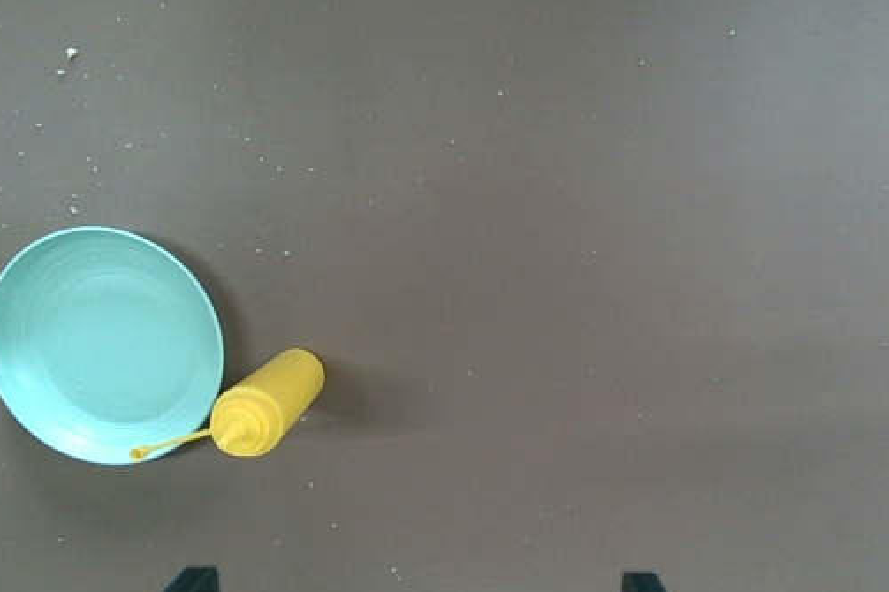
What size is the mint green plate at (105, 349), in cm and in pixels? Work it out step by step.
Actual size ≈ 18.7 cm
Opposite edges: (46, 237), (154, 442)
Size in the image = √((154 − 46)² + (442 − 237)²) = 232 px
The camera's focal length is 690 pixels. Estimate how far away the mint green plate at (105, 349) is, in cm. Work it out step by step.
Depth = focal length × actual size / size in the image = 690 × 18.7 / 232 = 55.6 cm
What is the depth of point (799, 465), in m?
0.593
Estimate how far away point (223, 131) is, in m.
0.548
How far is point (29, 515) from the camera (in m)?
0.611
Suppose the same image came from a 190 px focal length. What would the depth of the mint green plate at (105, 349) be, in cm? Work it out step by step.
Depth = focal length × actual size / size in the image = 190 × 18.7 / 232 = 15.3 cm
